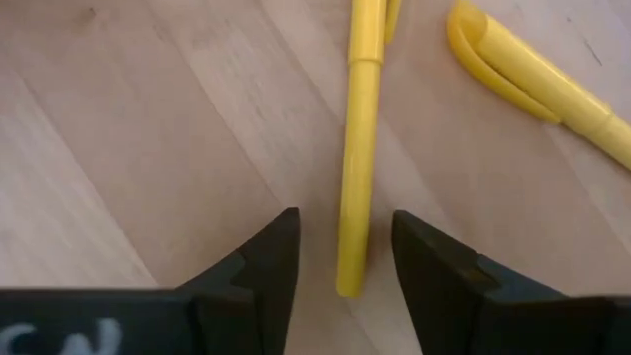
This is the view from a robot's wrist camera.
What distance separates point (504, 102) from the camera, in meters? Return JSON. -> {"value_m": 0.131}
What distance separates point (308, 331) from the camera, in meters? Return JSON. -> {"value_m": 0.120}
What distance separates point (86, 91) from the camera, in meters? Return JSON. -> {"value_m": 0.119}
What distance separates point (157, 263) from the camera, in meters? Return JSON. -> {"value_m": 0.118}
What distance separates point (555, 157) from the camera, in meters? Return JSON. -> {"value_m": 0.131}
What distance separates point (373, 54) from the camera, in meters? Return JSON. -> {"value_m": 0.114}
